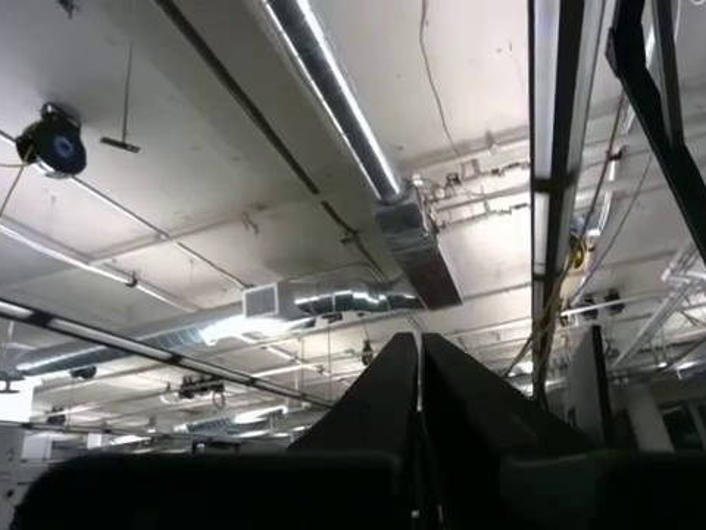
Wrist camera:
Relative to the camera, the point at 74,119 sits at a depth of 230.5 cm.
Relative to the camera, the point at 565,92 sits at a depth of 160.5 cm.
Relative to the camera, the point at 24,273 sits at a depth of 332.3 cm.
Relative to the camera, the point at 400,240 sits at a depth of 301.7 cm.
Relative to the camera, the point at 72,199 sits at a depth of 278.8 cm.
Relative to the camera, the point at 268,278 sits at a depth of 378.1 cm.
